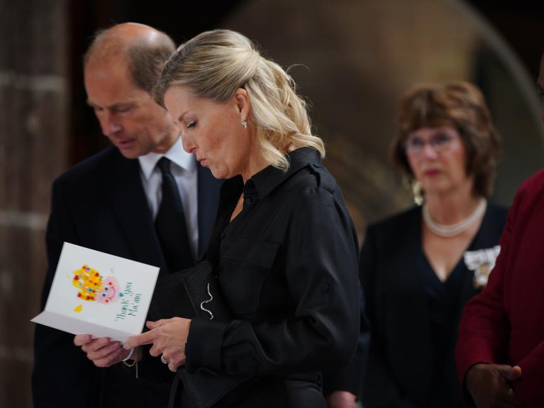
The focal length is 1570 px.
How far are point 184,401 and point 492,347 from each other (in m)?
0.98

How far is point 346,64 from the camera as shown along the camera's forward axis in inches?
685

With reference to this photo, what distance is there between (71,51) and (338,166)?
7950mm

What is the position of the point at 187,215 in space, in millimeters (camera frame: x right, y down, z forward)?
(-287, 38, 5344)

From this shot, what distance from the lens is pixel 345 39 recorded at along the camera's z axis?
17.4 m

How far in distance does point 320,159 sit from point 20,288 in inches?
199

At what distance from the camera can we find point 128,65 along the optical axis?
536 cm

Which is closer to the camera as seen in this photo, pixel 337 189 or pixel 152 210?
pixel 337 189

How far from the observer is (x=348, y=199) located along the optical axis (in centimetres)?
1630

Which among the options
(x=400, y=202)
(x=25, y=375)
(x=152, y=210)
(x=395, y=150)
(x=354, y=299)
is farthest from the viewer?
(x=400, y=202)

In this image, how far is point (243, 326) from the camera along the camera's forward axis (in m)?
3.84

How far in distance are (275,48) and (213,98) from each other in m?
13.4

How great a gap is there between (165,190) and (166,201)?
0.17 ft

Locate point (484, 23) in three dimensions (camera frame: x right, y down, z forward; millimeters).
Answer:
(1294, -1097, 9537)

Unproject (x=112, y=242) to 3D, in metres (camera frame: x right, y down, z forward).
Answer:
(-0.53, 0.13, 5.20)

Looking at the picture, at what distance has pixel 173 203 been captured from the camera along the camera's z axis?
17.2 ft

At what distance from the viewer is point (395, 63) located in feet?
56.8

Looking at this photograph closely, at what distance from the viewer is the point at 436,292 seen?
6597 millimetres

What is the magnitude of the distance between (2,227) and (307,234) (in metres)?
5.50

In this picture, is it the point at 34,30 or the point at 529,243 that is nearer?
the point at 529,243

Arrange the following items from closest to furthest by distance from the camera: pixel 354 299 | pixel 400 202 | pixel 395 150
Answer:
pixel 354 299, pixel 395 150, pixel 400 202

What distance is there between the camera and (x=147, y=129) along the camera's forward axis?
5411 millimetres
